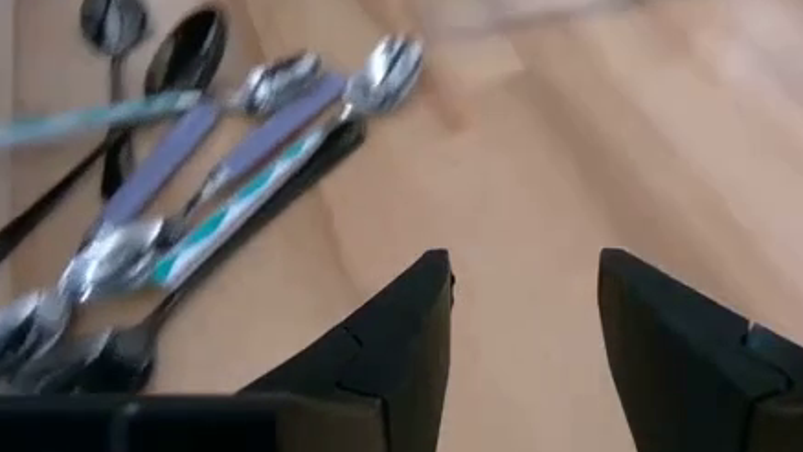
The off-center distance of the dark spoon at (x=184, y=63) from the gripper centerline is 6.8 inches to the left.
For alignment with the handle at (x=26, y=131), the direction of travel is left.
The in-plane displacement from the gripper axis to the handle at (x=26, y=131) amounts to 10.1 inches to the left and 1.5 inches down.
